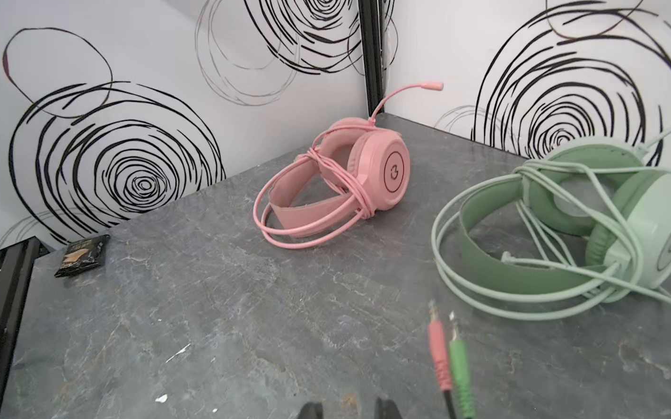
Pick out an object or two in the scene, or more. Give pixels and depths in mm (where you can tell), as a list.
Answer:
- pink headphones (345, 175): 407 mm
- mint-green headphones (591, 229)

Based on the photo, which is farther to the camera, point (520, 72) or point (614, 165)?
point (520, 72)

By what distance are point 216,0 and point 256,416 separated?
0.610 meters

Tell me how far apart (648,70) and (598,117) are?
70mm

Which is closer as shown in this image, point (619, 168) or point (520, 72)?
point (619, 168)

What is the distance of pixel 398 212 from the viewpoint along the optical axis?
44.7 centimetres

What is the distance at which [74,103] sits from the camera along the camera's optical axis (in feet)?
1.730

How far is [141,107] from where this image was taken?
575mm

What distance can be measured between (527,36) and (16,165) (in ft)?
2.662

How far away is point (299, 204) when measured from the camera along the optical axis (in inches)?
19.97

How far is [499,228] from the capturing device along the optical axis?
38.9 cm

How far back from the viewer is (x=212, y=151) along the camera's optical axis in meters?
0.662

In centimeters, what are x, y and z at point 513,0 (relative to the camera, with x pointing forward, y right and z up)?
(50.1, 27.3, 29.7)

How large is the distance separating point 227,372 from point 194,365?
0.038m

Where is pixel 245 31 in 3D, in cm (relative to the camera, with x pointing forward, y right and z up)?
(62.1, -16.5, 30.5)

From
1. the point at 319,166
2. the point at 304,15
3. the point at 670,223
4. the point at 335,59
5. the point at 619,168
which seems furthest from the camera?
the point at 335,59

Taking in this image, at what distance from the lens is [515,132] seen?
1.831 ft

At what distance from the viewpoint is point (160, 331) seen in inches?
13.65
